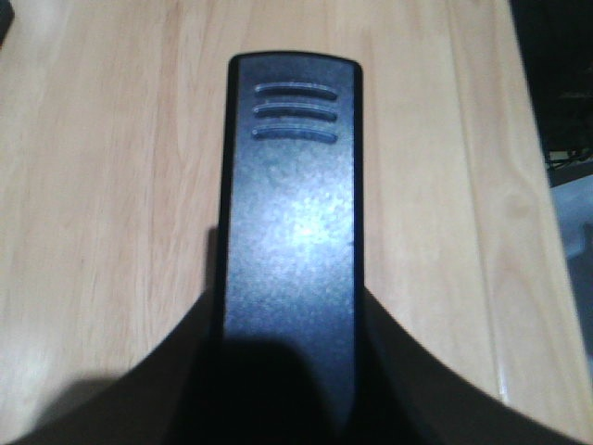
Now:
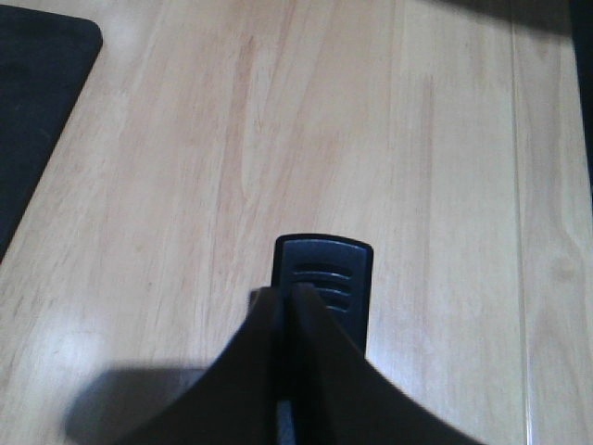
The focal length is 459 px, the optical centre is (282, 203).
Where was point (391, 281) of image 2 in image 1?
hidden
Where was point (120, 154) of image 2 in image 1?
[41, 128]
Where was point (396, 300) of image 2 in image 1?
hidden
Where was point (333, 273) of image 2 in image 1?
moved
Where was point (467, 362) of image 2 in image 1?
[430, 306]
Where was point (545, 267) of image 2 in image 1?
[499, 205]
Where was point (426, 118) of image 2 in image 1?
[368, 69]
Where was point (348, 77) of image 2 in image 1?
[285, 34]
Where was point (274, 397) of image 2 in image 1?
on the gripper
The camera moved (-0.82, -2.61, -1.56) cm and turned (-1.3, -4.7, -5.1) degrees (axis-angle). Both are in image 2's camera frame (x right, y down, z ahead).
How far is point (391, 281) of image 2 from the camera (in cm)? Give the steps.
Match in image 1: hidden, so can't triangulate
Estimated depth ~ 22.9 cm
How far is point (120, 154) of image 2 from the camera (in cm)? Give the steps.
Match in image 1: (41, 128)
Lens distortion: small
Without the rotation = (41, 128) rotated by (1.3, 4.7, 5.1) degrees = (94, 101)
Parallax in y = 101 - 154 = -53 px
Pixels from centre = 101 - 203 = -102 px
Depth = (focal length * move down - pixels from centre * move ahead) / parallax = (459 * (-2.61) - (-102) * (-1.56)) / (-53) = (-1197.99 - 159.12) / (-53) = -1357.11 / (-53) = 25.6 cm
